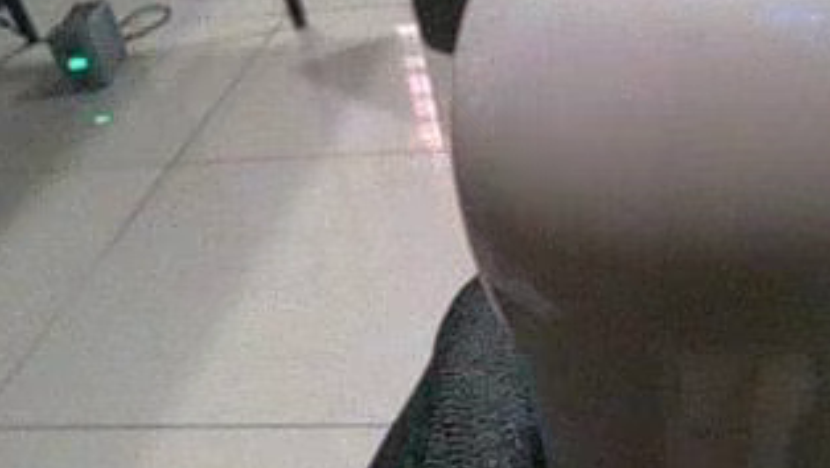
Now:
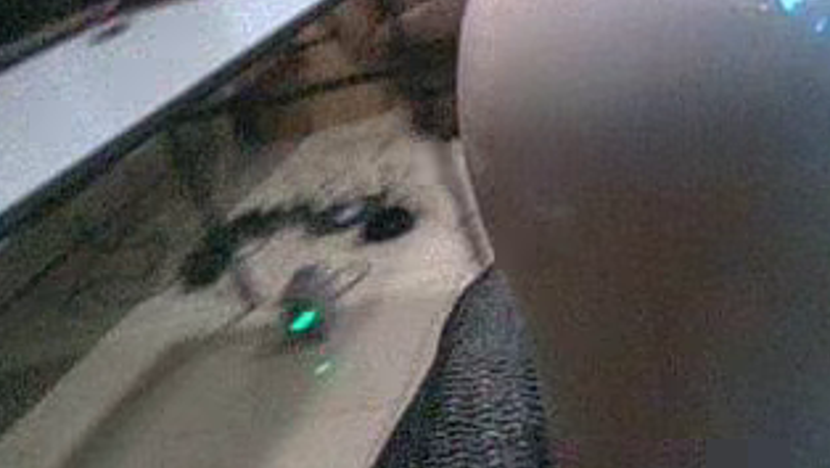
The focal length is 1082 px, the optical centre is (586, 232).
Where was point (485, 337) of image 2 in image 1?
on the gripper
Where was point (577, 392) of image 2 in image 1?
on the gripper
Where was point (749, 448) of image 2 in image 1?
on the gripper
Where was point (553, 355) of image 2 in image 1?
on the gripper
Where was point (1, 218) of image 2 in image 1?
out of view
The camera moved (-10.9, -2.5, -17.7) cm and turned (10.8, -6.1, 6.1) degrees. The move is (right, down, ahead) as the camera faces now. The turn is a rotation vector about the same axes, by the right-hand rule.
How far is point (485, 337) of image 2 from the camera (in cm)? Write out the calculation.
In image 1: it moves with the camera, so can't triangulate
Depth by eye ≈ 7.0 cm
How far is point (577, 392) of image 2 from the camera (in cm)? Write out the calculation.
In image 1: it moves with the camera, so can't triangulate
Depth by eye ≈ 5.7 cm
